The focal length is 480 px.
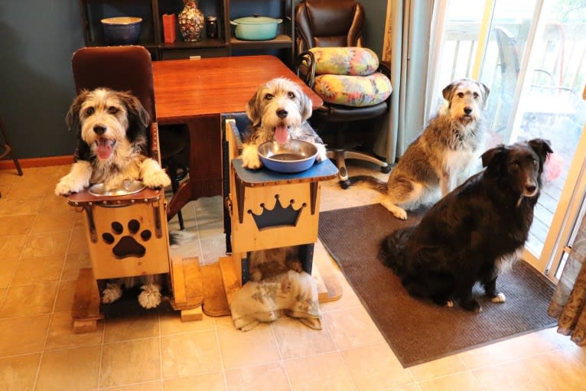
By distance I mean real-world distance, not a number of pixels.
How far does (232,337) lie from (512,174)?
4.74 ft

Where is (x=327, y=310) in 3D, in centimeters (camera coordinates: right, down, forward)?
(17, 58, 245)

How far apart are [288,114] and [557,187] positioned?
6.17 ft

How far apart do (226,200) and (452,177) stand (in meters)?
1.46

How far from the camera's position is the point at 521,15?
2969mm

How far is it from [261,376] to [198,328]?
418 mm

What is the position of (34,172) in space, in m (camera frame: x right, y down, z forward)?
(-1.99, -0.18, 3.73)

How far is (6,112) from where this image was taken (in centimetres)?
362

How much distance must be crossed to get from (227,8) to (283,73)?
797mm

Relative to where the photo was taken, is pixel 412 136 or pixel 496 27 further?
pixel 412 136

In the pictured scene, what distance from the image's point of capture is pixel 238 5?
3.86 m

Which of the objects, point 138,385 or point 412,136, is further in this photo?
point 412,136

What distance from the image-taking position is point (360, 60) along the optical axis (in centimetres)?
360

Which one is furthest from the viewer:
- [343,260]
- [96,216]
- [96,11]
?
[96,11]

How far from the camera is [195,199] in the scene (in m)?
2.99

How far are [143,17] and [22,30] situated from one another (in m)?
0.84

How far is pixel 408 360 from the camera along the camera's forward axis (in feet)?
7.09

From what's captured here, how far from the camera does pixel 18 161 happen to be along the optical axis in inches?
148

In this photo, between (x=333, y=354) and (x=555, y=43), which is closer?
(x=333, y=354)

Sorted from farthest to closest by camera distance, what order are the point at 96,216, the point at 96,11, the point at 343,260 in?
the point at 96,11 > the point at 343,260 > the point at 96,216

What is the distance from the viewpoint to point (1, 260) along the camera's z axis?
272 centimetres

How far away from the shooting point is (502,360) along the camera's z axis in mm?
2180

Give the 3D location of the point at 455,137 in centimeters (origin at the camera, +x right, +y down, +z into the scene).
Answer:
(98, -35, 293)
